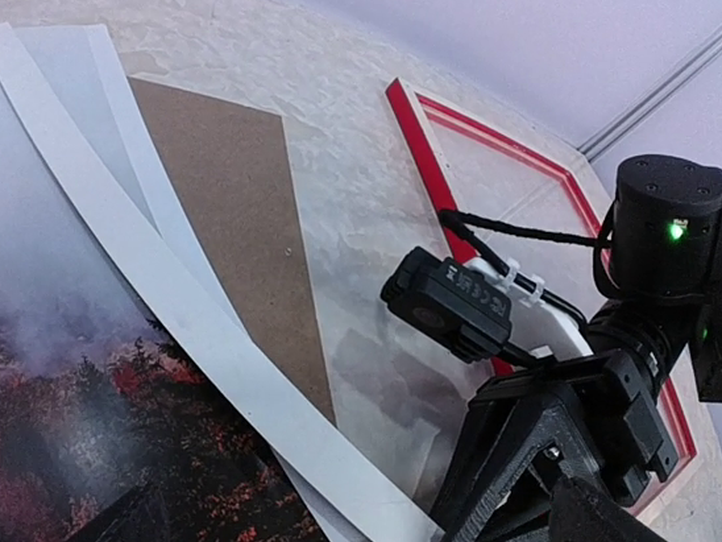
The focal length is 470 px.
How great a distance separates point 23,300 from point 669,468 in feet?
0.896

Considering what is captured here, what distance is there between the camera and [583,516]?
77 millimetres

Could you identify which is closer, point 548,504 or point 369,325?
point 548,504

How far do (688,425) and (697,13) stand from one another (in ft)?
2.204

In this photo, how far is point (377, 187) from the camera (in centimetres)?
33.1

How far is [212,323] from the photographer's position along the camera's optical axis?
0.629ft

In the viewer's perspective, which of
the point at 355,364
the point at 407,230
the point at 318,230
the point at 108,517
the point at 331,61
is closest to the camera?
the point at 108,517

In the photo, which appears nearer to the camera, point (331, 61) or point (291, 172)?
point (291, 172)

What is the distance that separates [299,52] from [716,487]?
739 mm

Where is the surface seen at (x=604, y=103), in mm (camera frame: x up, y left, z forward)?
(313, -453, 750)

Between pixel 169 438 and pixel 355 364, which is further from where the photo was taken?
pixel 355 364

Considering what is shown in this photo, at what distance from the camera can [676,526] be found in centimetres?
35.0

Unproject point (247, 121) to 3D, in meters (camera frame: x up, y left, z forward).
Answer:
(0.095, 0.072, 0.281)

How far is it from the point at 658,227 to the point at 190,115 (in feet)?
0.852

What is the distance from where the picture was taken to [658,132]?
749mm

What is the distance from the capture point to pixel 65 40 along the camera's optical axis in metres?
0.227

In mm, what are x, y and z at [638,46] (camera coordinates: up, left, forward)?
(383, -472, 633)

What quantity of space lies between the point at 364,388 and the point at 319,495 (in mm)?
69

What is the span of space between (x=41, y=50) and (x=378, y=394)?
0.282m

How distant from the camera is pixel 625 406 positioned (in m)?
0.158

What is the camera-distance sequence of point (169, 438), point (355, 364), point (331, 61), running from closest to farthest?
point (169, 438) → point (355, 364) → point (331, 61)

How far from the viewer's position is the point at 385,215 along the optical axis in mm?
318

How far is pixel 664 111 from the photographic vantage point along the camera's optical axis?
0.738m
